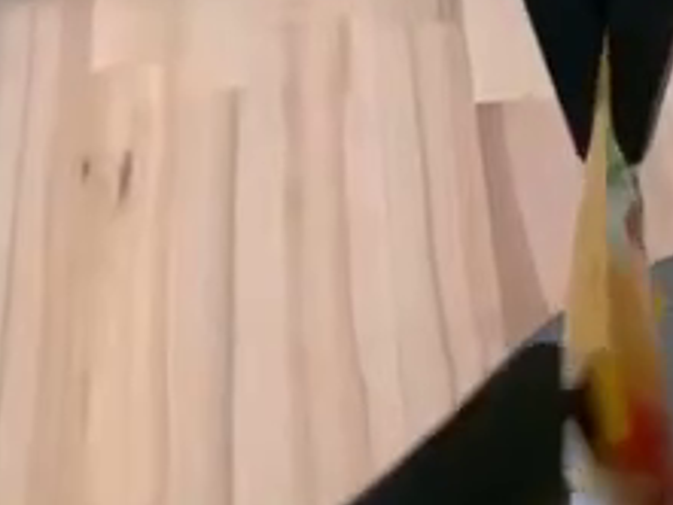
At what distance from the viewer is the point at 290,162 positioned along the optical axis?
474 mm

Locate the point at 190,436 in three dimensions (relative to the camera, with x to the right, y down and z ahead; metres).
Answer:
(-0.057, 0.075, 0.429)

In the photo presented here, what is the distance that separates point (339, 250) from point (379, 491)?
1.238ft

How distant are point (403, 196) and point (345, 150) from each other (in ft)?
0.122

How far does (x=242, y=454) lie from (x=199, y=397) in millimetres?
32

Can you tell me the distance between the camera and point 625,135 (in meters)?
0.137

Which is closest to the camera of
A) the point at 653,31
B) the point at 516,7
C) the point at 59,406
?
the point at 653,31

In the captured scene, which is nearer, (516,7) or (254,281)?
(254,281)

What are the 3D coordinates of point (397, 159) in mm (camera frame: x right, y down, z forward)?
(29, -43, 465)

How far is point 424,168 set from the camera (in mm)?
461

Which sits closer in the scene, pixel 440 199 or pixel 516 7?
pixel 440 199

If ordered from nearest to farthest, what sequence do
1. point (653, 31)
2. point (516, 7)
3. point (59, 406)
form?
point (653, 31) → point (59, 406) → point (516, 7)

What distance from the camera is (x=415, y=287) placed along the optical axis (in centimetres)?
43.7

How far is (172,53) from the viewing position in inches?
20.15

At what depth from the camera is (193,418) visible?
0.432 meters

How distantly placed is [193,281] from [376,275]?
80mm

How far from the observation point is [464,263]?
0.437 meters

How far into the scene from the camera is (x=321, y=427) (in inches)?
16.50

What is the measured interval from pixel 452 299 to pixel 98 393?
152 mm

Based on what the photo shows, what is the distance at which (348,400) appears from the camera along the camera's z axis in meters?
0.422

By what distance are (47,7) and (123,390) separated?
212 millimetres

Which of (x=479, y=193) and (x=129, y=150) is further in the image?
(x=129, y=150)

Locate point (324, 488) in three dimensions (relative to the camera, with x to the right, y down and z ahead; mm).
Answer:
(-3, 94, 409)
